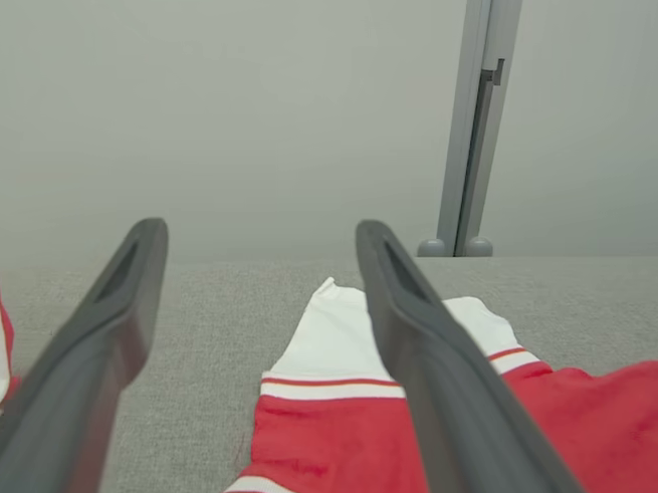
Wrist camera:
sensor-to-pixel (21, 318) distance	35.4 cm
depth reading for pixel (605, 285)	42.3 cm
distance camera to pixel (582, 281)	42.8 cm
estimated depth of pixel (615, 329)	36.4 cm
